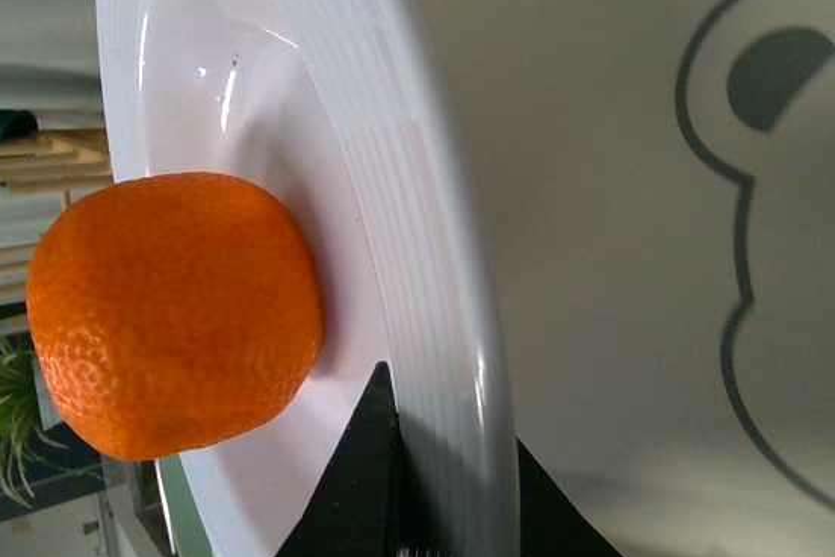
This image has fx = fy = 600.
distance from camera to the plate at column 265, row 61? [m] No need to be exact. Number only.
0.15
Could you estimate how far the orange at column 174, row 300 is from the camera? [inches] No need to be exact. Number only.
5
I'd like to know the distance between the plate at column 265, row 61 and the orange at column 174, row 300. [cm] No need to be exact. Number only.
7
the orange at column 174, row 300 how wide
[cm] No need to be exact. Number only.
6
